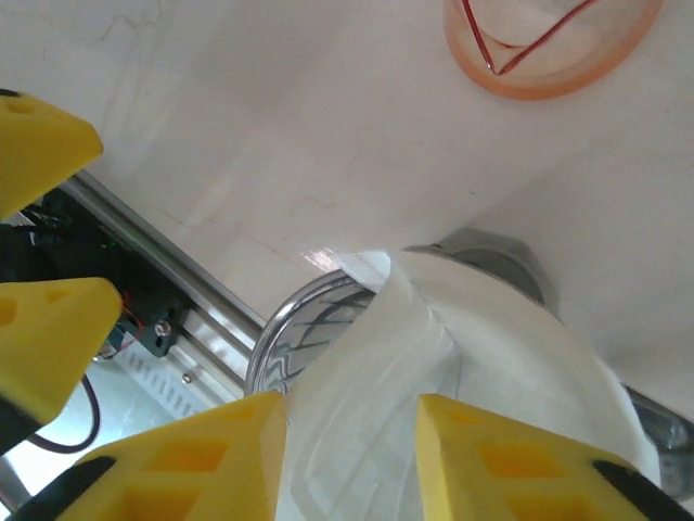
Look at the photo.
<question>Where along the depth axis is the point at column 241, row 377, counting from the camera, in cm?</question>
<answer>36.6 cm</answer>
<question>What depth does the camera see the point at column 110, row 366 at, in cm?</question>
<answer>43.5 cm</answer>
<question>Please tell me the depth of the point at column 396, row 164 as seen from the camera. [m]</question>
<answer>0.280 m</answer>
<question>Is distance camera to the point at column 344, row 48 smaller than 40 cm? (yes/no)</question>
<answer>yes</answer>
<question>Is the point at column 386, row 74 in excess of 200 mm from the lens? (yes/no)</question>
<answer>yes</answer>
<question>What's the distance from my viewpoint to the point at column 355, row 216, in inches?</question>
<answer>11.7 in</answer>
